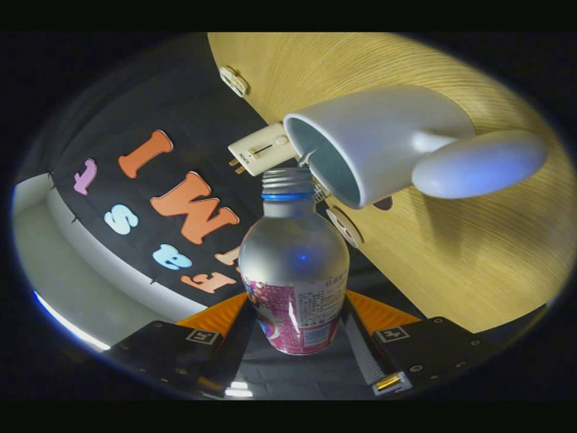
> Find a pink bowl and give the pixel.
I can't spot any pink bowl.
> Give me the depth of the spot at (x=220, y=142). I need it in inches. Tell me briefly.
That's 29.3 inches.
